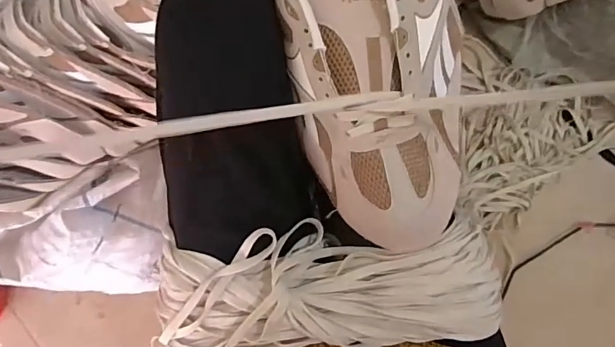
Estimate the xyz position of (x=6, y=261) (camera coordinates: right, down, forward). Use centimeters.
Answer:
(-42.1, 12.5, 63.4)

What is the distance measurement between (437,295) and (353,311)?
0.069 m

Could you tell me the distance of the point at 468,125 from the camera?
0.708 metres

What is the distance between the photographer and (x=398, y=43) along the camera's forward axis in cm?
33.4

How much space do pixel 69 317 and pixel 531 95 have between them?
0.838 meters

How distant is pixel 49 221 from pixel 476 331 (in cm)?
55.1

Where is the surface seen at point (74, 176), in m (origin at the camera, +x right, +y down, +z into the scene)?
(-0.313, 0.007, 0.614)

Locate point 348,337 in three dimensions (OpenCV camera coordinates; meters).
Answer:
(0.033, 0.132, 0.348)

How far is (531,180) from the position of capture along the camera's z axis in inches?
27.38

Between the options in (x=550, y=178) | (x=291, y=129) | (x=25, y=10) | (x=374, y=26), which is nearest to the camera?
(x=374, y=26)

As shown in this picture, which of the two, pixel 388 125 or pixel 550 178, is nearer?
pixel 388 125

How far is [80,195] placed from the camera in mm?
616

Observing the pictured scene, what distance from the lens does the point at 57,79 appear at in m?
0.548

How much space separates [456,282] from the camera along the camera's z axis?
1.154ft

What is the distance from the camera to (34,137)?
1.861 ft

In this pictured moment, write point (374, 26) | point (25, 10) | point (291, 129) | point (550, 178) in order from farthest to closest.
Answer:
1. point (550, 178)
2. point (25, 10)
3. point (291, 129)
4. point (374, 26)

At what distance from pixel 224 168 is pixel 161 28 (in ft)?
0.369

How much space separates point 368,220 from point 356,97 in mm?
97

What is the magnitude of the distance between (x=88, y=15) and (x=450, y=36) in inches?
16.06

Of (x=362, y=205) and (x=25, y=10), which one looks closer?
(x=362, y=205)

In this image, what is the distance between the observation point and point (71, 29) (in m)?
0.533

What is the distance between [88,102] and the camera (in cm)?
57.1
